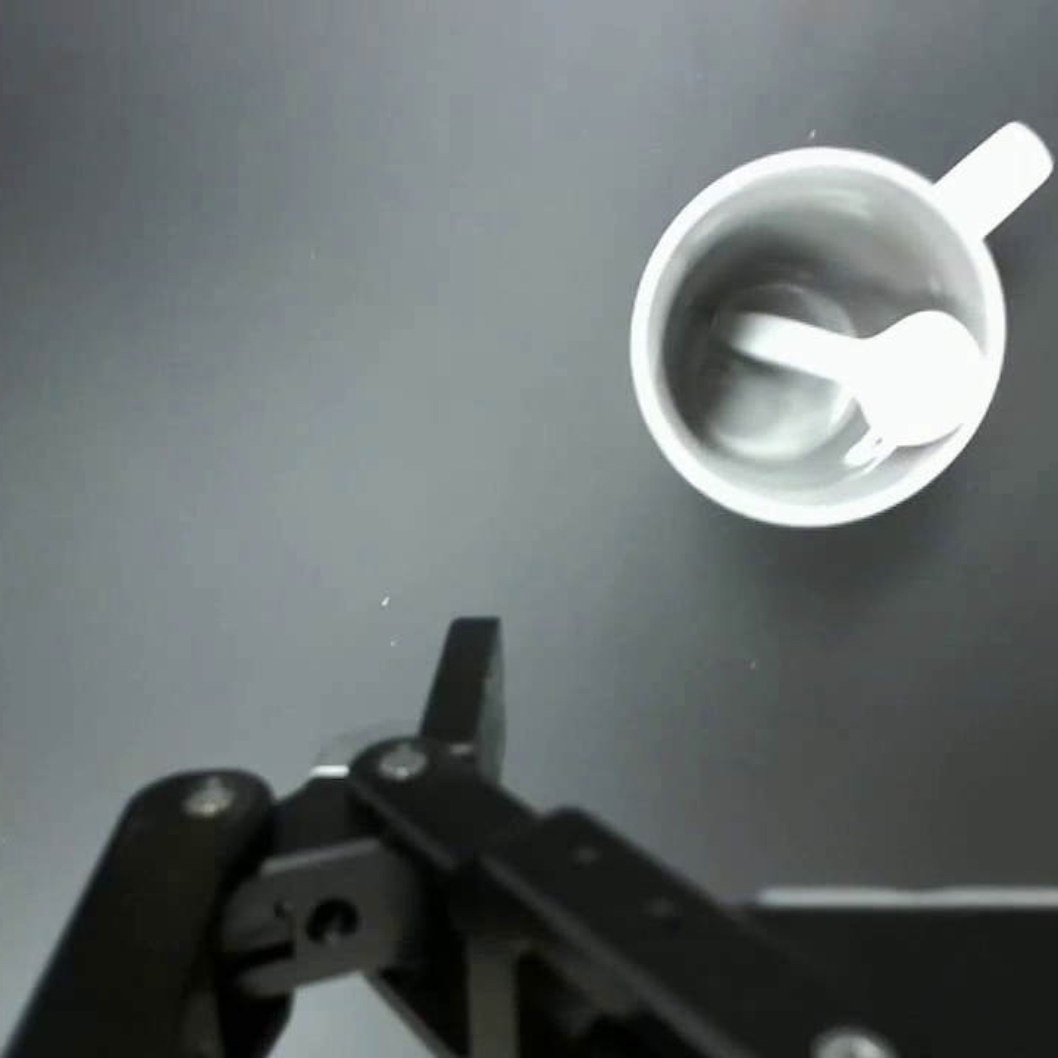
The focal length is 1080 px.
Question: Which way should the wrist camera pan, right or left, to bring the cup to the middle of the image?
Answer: Right

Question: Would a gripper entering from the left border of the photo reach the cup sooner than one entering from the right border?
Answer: No

